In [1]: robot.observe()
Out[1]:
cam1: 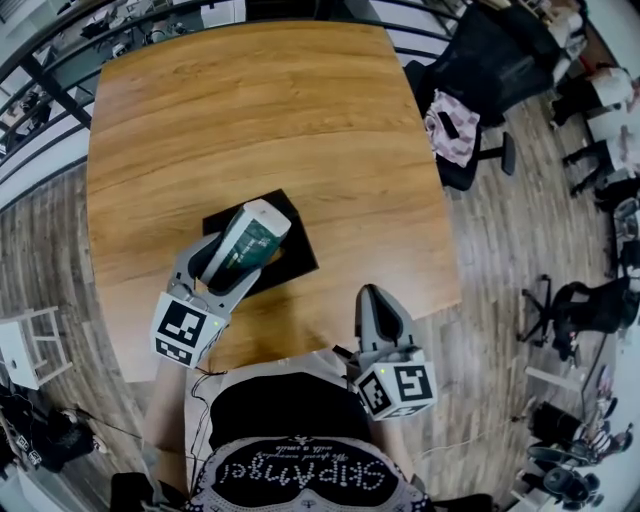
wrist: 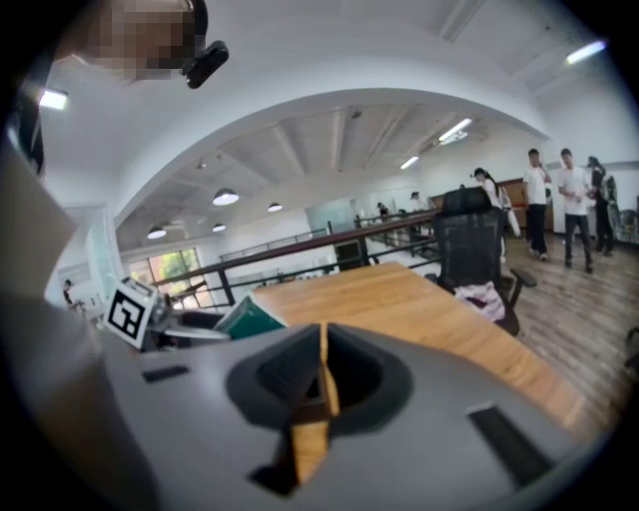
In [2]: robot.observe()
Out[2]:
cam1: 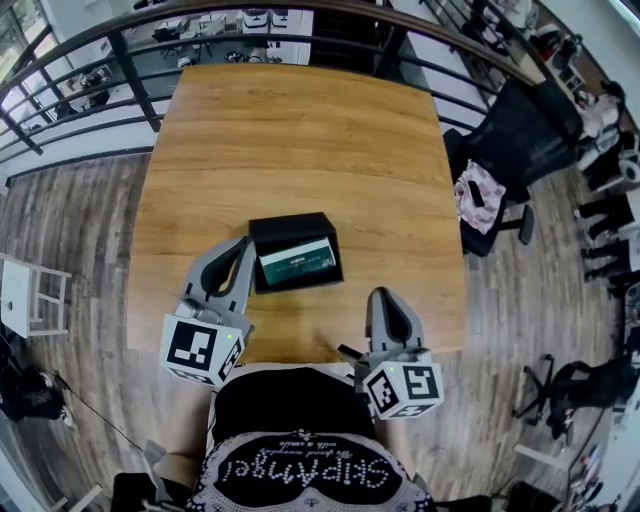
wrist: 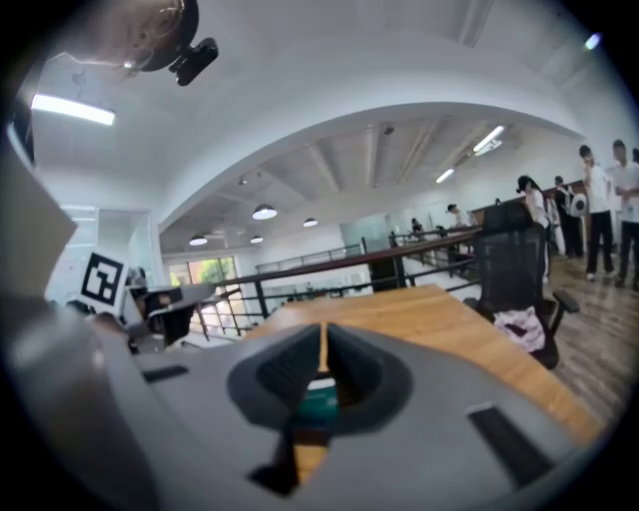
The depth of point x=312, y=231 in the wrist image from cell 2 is 672 cm.
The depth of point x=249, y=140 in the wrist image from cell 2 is 121 cm.
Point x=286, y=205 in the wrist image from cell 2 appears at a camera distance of 641 cm.
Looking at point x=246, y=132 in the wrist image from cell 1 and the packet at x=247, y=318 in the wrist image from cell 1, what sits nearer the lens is the packet at x=247, y=318 in the wrist image from cell 1.
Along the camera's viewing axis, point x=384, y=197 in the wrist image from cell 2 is 587 cm out.
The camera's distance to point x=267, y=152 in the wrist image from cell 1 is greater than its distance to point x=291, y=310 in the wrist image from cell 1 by 310 cm.
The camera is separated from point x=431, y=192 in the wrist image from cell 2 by 525 cm.
